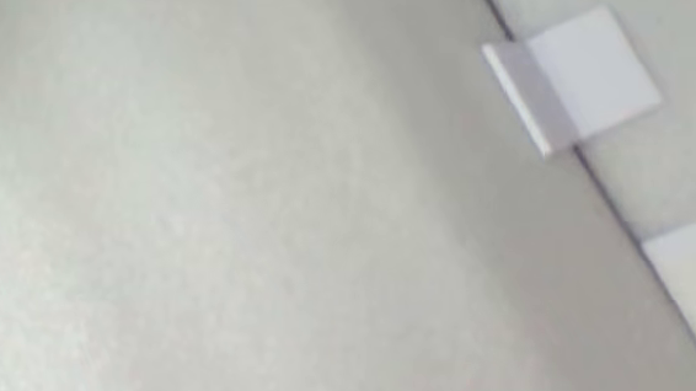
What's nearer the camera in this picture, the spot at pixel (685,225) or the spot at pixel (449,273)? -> The closer one is the spot at pixel (449,273).
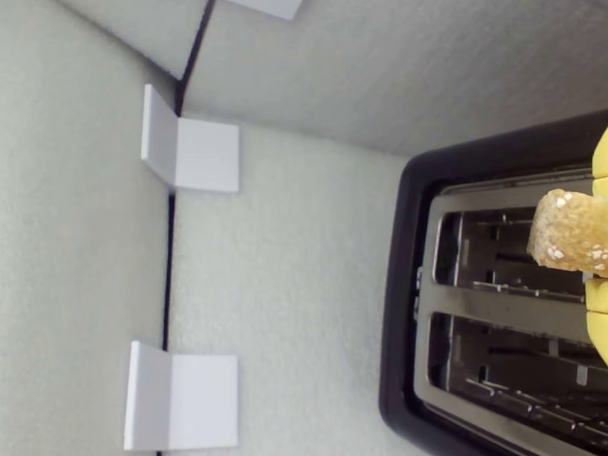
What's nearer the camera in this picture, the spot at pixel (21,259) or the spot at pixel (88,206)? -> The closer one is the spot at pixel (21,259).
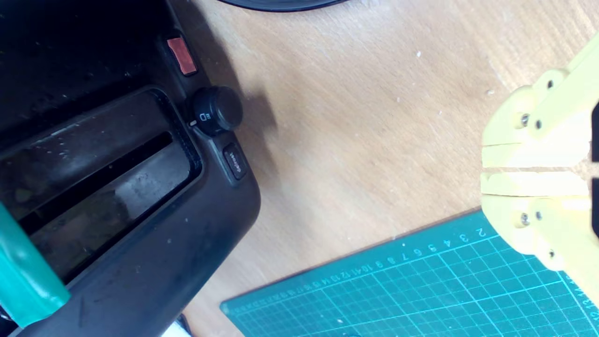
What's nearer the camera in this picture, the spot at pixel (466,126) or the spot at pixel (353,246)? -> The closer one is the spot at pixel (466,126).
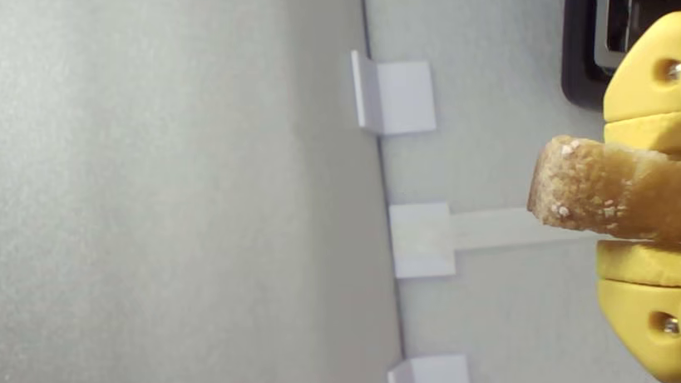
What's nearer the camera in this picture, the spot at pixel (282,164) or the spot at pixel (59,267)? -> The closer one is the spot at pixel (59,267).
